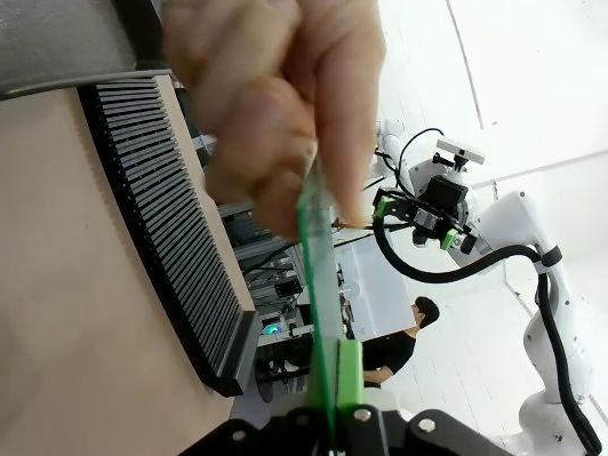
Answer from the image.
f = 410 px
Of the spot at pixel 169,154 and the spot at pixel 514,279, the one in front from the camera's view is the spot at pixel 169,154.
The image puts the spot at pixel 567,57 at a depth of 12.1 ft.
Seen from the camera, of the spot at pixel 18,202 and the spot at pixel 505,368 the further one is the spot at pixel 505,368.
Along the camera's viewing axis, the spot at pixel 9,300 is 0.8 ft out.
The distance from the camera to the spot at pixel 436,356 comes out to 14.0 ft.
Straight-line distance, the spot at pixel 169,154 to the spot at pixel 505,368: 13.6 ft.
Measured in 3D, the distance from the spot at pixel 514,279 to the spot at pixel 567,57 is 9.1 ft.
